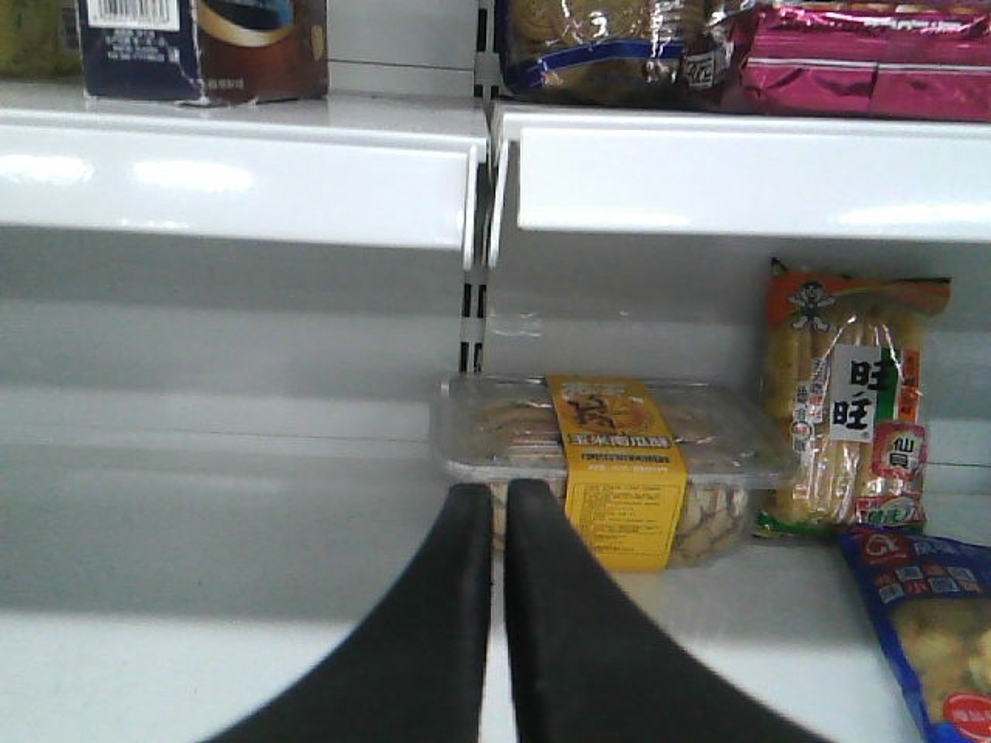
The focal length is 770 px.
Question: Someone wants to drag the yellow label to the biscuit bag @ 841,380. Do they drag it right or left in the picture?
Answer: right

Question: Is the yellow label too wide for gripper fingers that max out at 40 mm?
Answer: yes

